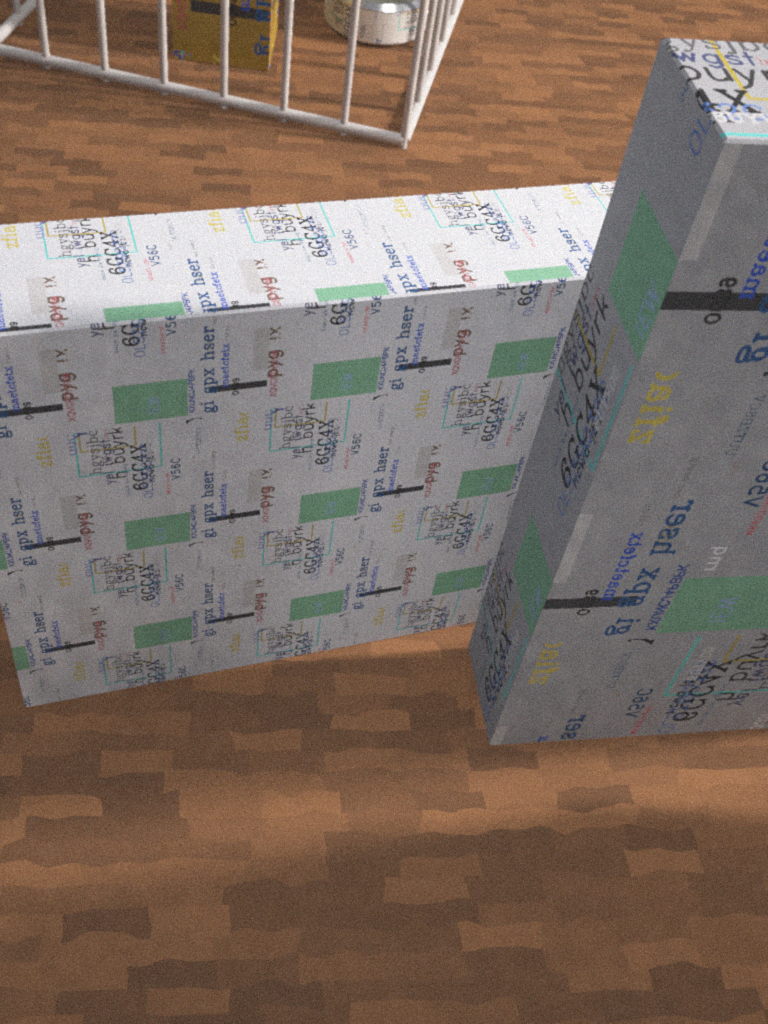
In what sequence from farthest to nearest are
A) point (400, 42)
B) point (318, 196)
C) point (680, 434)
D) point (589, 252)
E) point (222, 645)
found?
point (400, 42)
point (318, 196)
point (222, 645)
point (589, 252)
point (680, 434)

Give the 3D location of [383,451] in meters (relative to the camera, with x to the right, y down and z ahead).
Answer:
(0.000, -0.023, 0.409)

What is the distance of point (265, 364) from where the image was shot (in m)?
0.358

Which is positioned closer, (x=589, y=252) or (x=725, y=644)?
(x=589, y=252)

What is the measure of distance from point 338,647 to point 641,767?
14.5cm

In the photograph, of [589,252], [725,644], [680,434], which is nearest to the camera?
[680,434]

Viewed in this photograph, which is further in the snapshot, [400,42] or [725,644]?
[400,42]

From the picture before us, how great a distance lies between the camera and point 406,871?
43.9 centimetres

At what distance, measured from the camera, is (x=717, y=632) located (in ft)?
1.421

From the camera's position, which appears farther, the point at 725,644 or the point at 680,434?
the point at 725,644

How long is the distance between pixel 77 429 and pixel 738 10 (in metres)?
0.913

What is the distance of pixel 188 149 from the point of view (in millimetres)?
761

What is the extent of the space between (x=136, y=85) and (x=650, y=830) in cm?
63.3

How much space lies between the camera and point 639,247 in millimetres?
311

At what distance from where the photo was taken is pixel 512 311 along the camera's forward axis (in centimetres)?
37.3

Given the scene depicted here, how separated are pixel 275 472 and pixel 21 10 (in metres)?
0.625

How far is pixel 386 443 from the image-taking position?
1.331 ft

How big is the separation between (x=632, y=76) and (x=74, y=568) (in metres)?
0.713

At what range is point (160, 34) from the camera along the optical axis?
76.9 cm

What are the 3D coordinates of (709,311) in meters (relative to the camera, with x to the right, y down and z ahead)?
(0.090, -0.055, 0.302)

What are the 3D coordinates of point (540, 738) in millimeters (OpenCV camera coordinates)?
(69, 100, 482)

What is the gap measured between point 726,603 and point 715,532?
4.8 centimetres

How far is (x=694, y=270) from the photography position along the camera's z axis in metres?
0.290
